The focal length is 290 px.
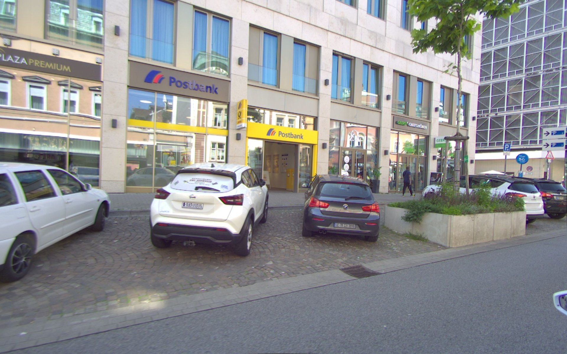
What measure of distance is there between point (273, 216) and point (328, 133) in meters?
9.00

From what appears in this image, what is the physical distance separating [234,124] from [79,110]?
25.4 m

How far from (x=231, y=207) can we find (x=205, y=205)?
42cm

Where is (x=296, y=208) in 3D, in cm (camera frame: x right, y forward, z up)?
(37, 1042, -101)

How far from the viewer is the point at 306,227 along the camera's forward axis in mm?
6398

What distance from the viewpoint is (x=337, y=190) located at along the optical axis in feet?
20.6

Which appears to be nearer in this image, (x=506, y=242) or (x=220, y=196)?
(x=220, y=196)

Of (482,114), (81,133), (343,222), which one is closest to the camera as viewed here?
(343,222)

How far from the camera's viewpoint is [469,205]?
23.6 feet

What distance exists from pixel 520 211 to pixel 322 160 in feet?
29.4

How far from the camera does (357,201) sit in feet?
20.4

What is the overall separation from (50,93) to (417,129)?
3363cm

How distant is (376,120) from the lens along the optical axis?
58.9ft

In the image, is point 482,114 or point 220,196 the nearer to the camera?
point 220,196

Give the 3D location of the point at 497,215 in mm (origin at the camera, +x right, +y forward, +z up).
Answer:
(5746, 7890, -943)

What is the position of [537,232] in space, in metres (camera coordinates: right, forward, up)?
(7.71, 8.89, -1.57)

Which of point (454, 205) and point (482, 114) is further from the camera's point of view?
point (482, 114)

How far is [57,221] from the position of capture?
4.68 meters

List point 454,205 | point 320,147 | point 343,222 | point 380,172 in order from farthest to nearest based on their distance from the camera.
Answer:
point 380,172 > point 320,147 > point 454,205 > point 343,222

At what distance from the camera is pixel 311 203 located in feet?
20.8

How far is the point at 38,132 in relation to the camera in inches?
1100

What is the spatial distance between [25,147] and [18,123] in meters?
2.30

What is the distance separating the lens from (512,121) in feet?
118
